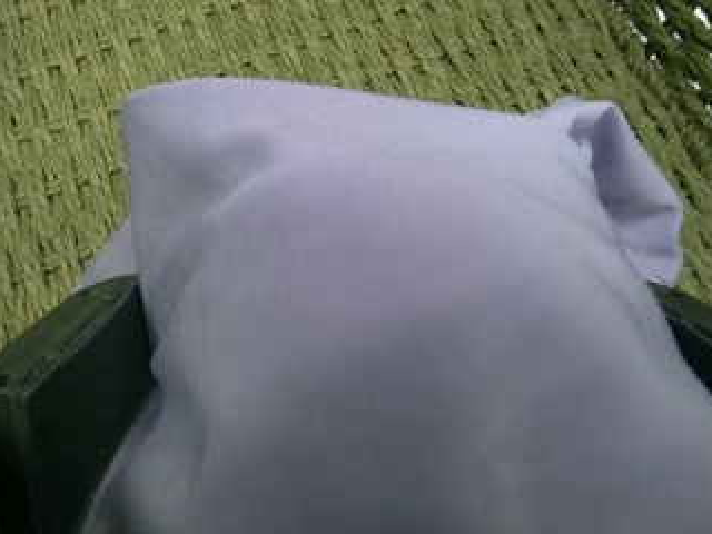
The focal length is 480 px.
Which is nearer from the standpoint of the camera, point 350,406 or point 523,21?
point 350,406

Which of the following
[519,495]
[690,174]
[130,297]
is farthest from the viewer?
[690,174]

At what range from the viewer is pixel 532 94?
6.49 inches

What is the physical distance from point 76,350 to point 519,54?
0.541 ft

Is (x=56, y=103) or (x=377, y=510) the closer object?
(x=377, y=510)

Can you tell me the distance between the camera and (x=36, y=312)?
14.3cm

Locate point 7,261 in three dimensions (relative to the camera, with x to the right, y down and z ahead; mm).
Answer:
(-113, -2, 147)

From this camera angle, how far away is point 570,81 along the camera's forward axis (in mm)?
166

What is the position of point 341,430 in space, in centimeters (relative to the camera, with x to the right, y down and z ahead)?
(-0.2, 2.0, 6.0)

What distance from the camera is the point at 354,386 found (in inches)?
2.36

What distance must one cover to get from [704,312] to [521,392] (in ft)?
0.141

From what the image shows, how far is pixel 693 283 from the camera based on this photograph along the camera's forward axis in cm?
14.7

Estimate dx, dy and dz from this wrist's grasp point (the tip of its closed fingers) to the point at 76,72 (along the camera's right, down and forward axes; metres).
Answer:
(-0.103, -0.079, 0.054)

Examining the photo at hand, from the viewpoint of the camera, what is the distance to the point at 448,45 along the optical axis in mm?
171

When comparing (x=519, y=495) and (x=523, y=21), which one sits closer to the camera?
(x=519, y=495)

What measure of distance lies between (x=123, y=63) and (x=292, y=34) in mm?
63

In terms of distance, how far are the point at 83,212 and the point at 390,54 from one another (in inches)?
4.64

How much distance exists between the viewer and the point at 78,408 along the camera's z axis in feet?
0.214

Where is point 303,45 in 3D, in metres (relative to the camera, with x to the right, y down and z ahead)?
(-0.019, -0.079, 0.171)

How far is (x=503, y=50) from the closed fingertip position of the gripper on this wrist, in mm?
112

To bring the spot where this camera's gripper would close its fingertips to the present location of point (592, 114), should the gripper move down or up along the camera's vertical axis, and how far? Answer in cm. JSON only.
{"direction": "up", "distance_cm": 3.0}

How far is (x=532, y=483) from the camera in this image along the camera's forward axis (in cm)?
5.7

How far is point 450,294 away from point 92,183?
0.142m

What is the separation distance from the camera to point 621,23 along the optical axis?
17.1 centimetres

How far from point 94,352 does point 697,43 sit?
7.07 inches

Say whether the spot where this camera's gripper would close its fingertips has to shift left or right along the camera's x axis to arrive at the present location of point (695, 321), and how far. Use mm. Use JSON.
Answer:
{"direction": "right", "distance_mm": 52}

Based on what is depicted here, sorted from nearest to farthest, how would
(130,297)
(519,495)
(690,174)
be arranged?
(519,495), (130,297), (690,174)
